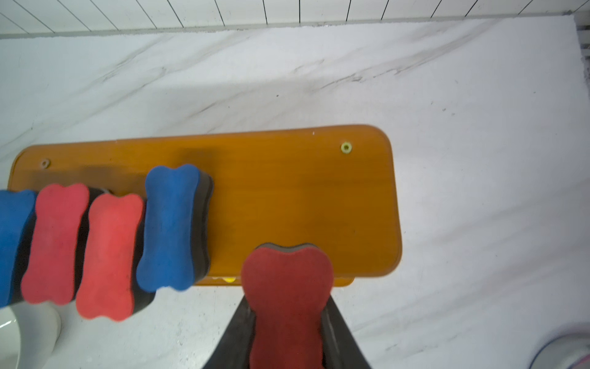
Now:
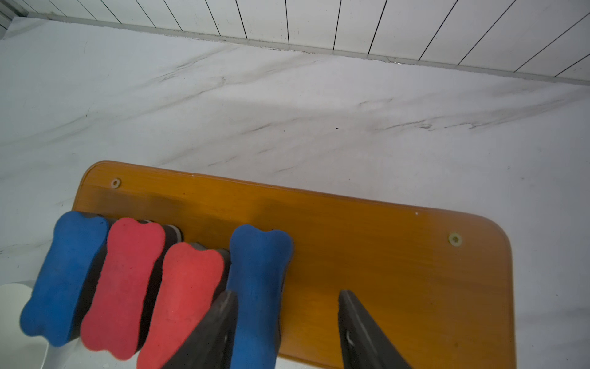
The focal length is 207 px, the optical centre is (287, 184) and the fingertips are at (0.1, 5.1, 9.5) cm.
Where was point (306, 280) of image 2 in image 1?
[226, 209]
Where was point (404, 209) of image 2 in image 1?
[303, 132]
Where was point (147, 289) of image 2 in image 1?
[77, 240]
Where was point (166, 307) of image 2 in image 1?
[95, 251]
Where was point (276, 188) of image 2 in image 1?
[192, 137]
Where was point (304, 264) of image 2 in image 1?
[223, 196]
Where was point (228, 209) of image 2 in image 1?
[152, 164]
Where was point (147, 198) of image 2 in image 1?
[77, 170]
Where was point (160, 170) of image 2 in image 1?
[84, 144]
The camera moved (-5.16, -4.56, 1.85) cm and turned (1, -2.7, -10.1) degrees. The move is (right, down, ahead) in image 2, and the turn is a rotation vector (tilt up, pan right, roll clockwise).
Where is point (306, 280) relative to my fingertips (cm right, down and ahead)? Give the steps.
Same point in image 1: (226, 209)
Lens distortion: small
Without the rotation = (226, 209) rotated by (-1, 2.7, 10.1) degrees = (233, 202)
Shift in y = 202 - 280 = -78 px
Pixels from centre = 202 - 184 = 18 px
Depth = (focal length * move down - pixels from centre * move ahead) / shift = (207 * (-4.56) - 18 * 1.85) / (-78) = (-943.92 - 33.3) / (-78) = -977.22 / (-78) = 12.5 cm
Right of the camera ≈ 1.2 cm
Down from the camera ≈ 5.4 cm
From the fingertips = (right, down, depth) - fingertips = (1.2, 5.4, 12.5) - (0.1, 5.1, 9.5) = (1.1, 0.3, 3.0) cm
Is that point where the fingertips would close? no
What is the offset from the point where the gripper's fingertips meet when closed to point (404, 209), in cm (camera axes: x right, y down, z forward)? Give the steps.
Same point in image 1: (303, 132)
Lens distortion: small
Without the rotation = (303, 132) rotated by (-1, 2.7, 10.1) degrees = (321, 140)
Shift in x = 321 - 404 = -83 px
Pixels from centre = 321 - 287 = 34 px
Depth = (focal length * move right - pixels from centre * move ahead) / shift = (207 * (-5.16) - 34 * 1.85) / (-83) = (-1068.12 - 62.9) / (-83) = -1131.02 / (-83) = 13.6 cm
Right of the camera = (x - centre x) * depth / focal length = (404 - 287) * 13.6 / 207 = 7.7 cm
Down from the camera = (y - centre y) * depth / focal length = (209 - 184) * 13.6 / 207 = 1.6 cm
From the fingertips = (right, down, depth) - fingertips = (7.7, 1.6, 13.6) - (0.1, 5.1, 9.5) = (7.6, -3.5, 4.1) cm
Is that point where the fingertips would close? no
